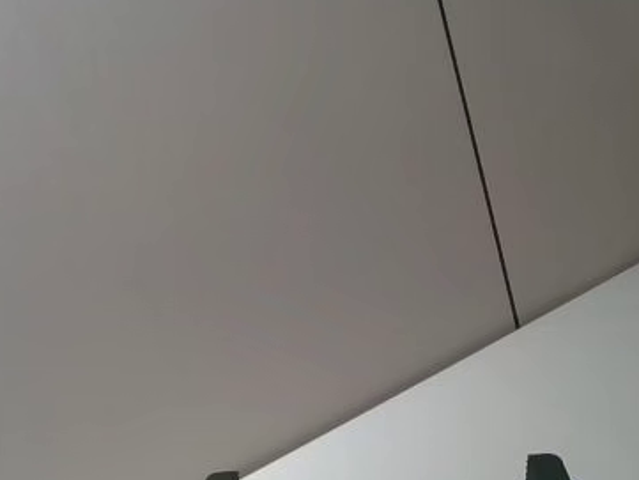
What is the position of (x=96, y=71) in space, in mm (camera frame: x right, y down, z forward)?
(-147, -111, 468)

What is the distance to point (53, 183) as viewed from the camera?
463mm

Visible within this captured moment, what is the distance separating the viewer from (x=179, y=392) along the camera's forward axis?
0.515m

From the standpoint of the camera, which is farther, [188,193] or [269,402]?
[269,402]

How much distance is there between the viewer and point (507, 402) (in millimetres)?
544

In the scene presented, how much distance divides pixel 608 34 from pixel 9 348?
0.566 m

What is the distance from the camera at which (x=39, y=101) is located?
0.455 metres

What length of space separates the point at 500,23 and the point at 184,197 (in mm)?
308

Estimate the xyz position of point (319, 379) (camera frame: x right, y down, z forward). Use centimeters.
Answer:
(0.0, 11.4, 56.7)

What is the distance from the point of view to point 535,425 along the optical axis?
50.5 centimetres

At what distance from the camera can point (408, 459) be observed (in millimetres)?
513

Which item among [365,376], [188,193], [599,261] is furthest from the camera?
[599,261]

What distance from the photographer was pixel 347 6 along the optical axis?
537 mm

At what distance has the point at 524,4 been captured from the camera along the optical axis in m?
0.599

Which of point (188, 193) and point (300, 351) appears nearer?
point (188, 193)

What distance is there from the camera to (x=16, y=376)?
464 millimetres

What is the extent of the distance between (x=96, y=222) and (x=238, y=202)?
10.1cm

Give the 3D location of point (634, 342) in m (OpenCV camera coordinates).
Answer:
(0.264, 0.086, 0.572)

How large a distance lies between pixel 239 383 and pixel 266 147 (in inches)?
7.10

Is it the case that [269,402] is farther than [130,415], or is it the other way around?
[269,402]

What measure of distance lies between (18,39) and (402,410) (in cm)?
39.4

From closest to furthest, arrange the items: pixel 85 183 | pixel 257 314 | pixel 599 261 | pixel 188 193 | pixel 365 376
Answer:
pixel 85 183, pixel 188 193, pixel 257 314, pixel 365 376, pixel 599 261

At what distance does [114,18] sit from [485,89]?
1.009 ft
